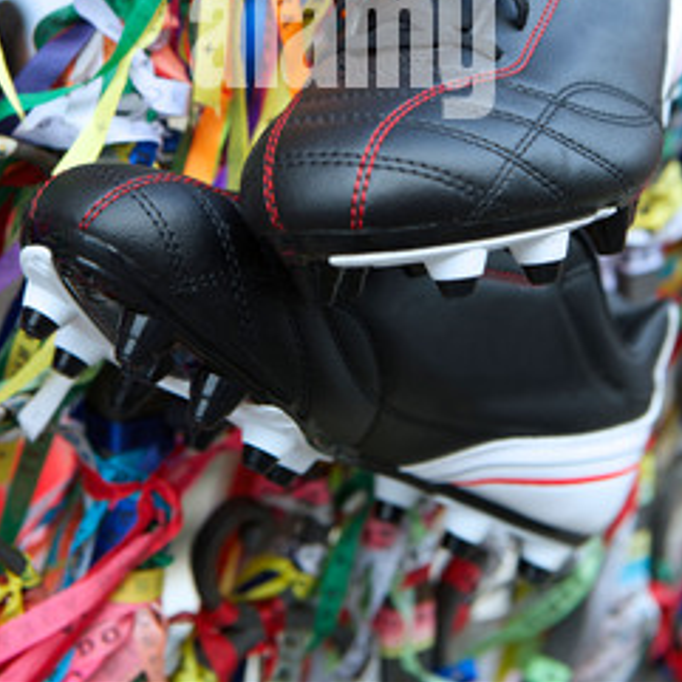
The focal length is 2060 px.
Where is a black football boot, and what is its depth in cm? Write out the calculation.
Position in the image: (355, 357)
Edges: (26, 256), (643, 448)
Size in pixels = √((643 - 26)² + (448 - 256)²) = 646 px
Real size ≈ 24.8 cm
Depth = focal length × real size / size in pixels = 2060 × 24.8 / 646 = 79.1 cm
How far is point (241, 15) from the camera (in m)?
0.834
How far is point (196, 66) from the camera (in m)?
0.826
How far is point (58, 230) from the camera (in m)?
0.712
